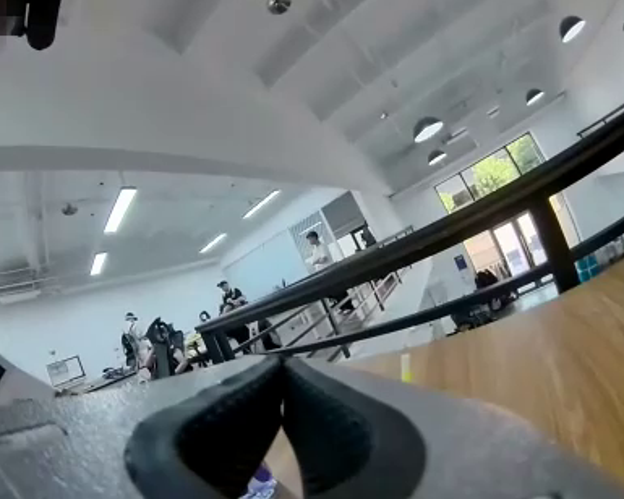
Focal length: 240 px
### What's the distance to pixel [394, 190] from the camera position? Measure in metres. Just the number.
6.73

### How far are pixel [217, 68] and pixel [256, 204] from each other? Measure in metres. Just the number.
3.34

### For this image, determine the depth of pixel [217, 68]. Measure in metres. Just the number.
2.37

